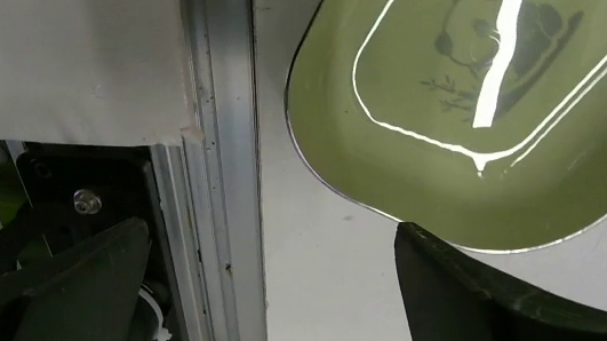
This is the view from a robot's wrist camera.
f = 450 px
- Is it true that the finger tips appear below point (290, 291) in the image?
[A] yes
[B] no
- [B] no
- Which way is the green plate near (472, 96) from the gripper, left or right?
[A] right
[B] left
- [A] right
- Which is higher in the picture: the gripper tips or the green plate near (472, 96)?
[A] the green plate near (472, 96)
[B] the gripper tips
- [A] the green plate near (472, 96)
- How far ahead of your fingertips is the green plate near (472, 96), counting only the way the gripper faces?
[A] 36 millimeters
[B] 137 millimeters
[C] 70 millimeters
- [C] 70 millimeters
